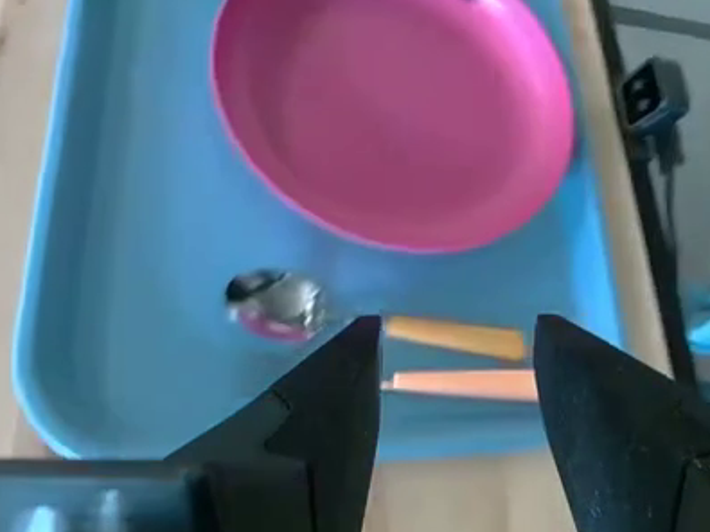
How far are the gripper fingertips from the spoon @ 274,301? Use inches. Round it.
10
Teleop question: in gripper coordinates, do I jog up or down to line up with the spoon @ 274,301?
down
